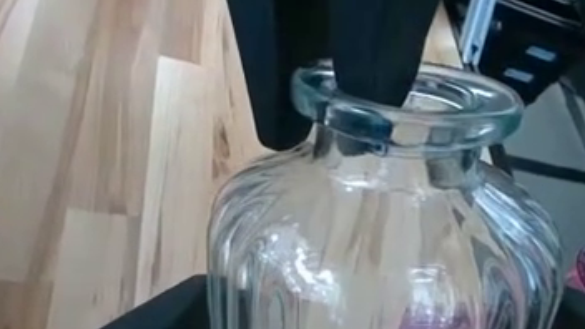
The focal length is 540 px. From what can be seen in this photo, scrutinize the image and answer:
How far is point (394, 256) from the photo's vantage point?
0.077m

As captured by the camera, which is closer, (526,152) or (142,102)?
(142,102)

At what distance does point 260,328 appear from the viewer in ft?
0.271

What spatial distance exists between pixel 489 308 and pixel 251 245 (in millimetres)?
37

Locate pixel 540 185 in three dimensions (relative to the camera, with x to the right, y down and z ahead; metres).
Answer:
(0.944, 0.078, 1.977)

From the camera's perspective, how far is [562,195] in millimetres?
2000

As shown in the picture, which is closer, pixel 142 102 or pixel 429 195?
pixel 429 195

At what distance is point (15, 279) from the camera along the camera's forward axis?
0.299 m

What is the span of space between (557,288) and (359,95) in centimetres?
4.5

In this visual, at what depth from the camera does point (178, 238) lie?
1.145 ft

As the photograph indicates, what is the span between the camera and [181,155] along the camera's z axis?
0.386m

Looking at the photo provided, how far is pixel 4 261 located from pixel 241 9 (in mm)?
272

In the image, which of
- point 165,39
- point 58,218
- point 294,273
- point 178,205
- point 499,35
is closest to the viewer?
point 294,273

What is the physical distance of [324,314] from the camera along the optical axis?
0.253 ft

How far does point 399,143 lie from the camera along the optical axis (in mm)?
79

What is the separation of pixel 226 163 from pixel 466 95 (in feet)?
1.041

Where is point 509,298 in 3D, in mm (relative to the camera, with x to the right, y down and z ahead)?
(32, 20, 77)

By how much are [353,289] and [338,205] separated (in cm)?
1.3

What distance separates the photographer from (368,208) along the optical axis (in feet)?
0.262

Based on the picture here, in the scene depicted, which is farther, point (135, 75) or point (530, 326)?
point (135, 75)

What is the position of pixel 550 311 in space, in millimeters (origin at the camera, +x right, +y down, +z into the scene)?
(42, 24, 84)

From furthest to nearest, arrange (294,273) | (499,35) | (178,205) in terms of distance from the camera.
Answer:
(499,35), (178,205), (294,273)

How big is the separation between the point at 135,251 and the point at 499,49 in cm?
57.4
